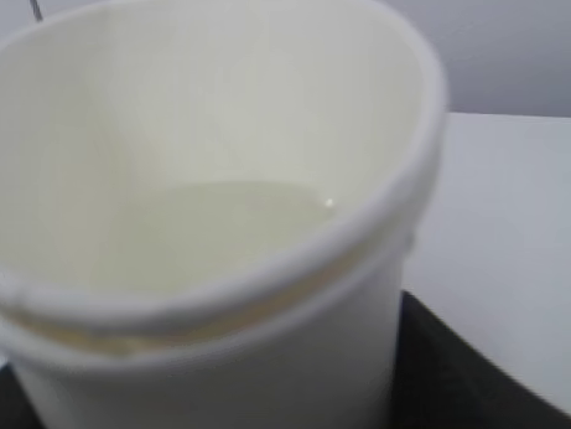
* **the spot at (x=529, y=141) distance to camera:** 29.4 cm
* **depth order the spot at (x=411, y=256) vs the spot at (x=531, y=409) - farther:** the spot at (x=411, y=256)
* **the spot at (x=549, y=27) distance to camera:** 31.4 cm
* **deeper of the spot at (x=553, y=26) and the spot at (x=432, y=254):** the spot at (x=553, y=26)
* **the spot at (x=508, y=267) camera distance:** 22.9 cm
